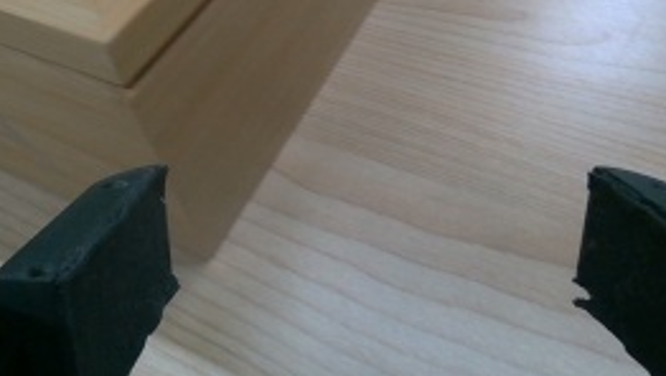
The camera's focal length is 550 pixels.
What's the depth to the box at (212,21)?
13.0 centimetres

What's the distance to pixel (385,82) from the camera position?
21.0 centimetres

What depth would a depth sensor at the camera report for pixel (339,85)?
21.0 centimetres

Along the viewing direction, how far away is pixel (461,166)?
18.8 centimetres

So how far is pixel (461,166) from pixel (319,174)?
4.8 centimetres

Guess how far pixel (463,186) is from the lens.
18.4 centimetres

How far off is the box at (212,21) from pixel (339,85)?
8.6 centimetres

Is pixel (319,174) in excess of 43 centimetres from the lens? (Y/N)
N

